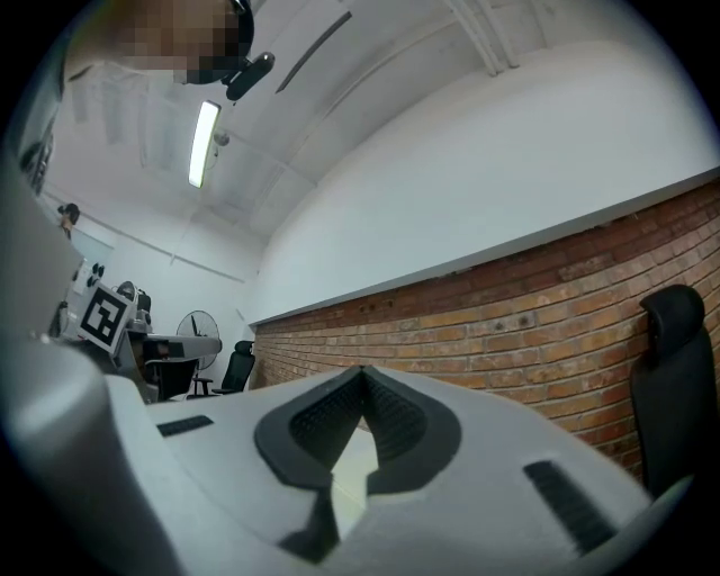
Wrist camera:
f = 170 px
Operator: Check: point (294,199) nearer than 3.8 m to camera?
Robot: yes
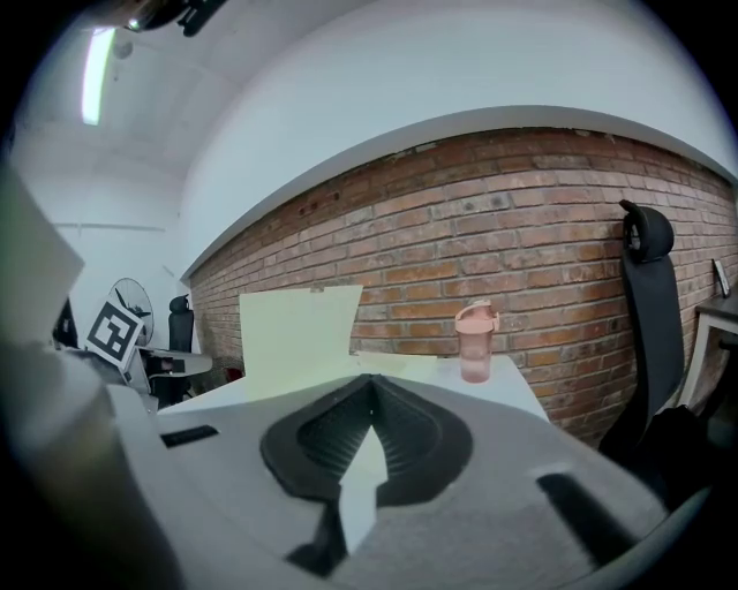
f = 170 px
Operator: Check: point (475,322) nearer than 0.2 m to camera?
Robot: no
